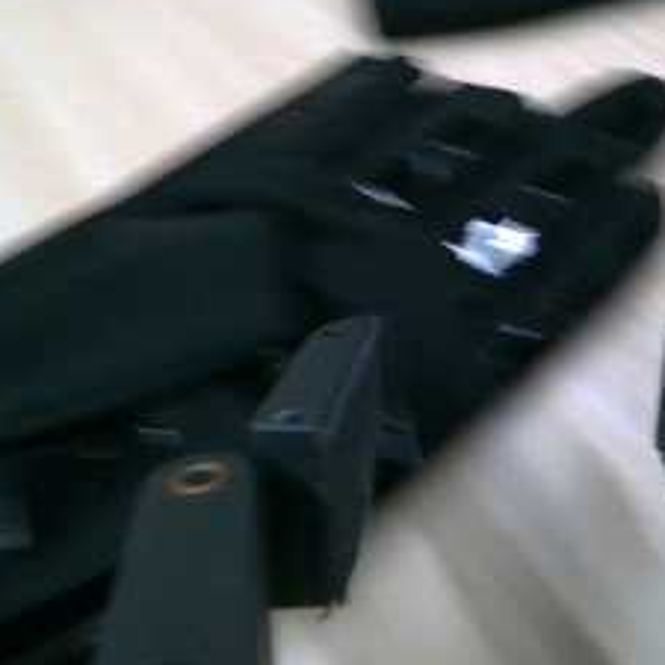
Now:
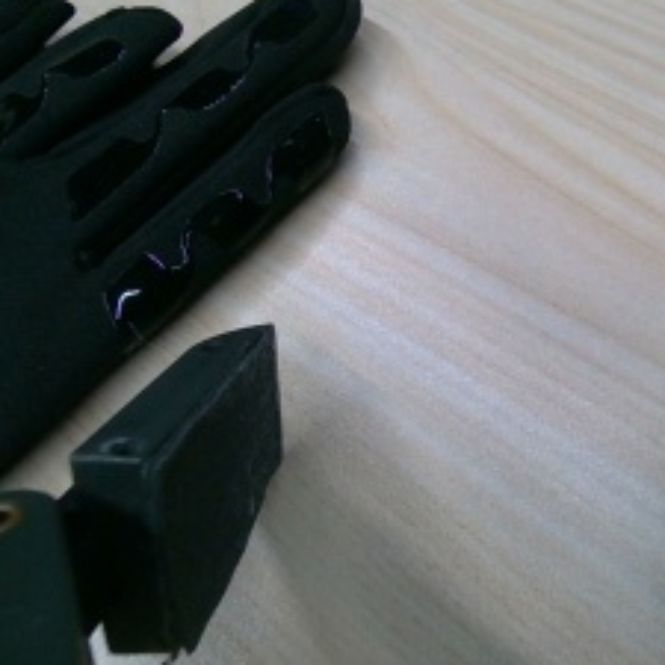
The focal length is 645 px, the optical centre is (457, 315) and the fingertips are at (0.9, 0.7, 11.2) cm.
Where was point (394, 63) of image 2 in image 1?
out of view
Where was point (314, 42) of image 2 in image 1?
[643, 141]
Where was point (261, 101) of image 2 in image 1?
[596, 189]
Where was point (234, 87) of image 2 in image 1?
[577, 174]
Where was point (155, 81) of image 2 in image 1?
[511, 161]
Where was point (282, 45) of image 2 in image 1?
[615, 141]
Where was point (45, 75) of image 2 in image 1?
[417, 139]
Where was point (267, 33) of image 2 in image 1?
[603, 128]
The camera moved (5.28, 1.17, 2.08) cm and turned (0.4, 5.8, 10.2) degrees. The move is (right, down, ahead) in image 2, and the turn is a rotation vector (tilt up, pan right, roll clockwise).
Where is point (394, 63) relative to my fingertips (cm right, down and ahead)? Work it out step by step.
Match in image 1: out of view, so can't triangulate
Depth by eye ≈ 15.2 cm
Right of the camera = (x - centre x) × depth / focal length = (394 - 457) × 15.2 / 645 = -1.5 cm
Down from the camera = (y - centre y) × depth / focal length = (63 - 315) × 15.2 / 645 = -5.9 cm
From the fingertips = (right, down, depth) - fingertips = (-1.5, -5.9, 15.2) - (0.9, 0.7, 11.2) = (-2.4, -6.6, 4.0) cm
Between the fingers? no
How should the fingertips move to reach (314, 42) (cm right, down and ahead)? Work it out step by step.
Match in image 1: (643, 141)
Lens distortion: small
With the camera's turn undone = (643, 141) rotated by (-0.4, -5.8, -10.2) degrees = (542, 126)
Disparity in x = 542 - 314 = 228 px
Pixels from centre = 542 - 457 = 85 px
Depth = (focal length × move right - pixels from centre × move ahead) / disparity = (645 × 5.28 - 85 × 2.08) / 228 = (3405.6 - 176.8) / 228 = 3228.8 / 228 = 14.2 cm
Right of the camera = (x - centre x) × depth / focal length = (314 - 457) × 14.2 / 645 = -3.1 cm
Down from the camera = (y - centre y) × depth / focal length = (42 - 315) × 14.2 / 645 = -6.0 cm
From the fingertips = (right, down, depth) - fingertips = (-3.1, -6.0, 14.2) - (0.9, 0.7, 11.2) = (-4.0, -6.7, 3.0) cm
Between the fingers? no
